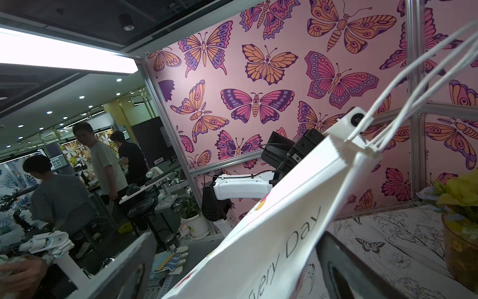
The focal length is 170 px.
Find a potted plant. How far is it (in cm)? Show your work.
Pixel: (191, 216)
Endpoints: (183, 200), (202, 237)
Size in the image = √((202 − 183)² + (237 − 200)²) = 42 px
Physical size ≈ 23.3 cm
Depth = focal length × physical size / size in the image = 170 × 23.3 / 42 = 94.3 cm
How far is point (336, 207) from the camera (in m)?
0.080
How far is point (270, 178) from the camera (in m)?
0.424
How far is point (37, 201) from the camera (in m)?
1.820
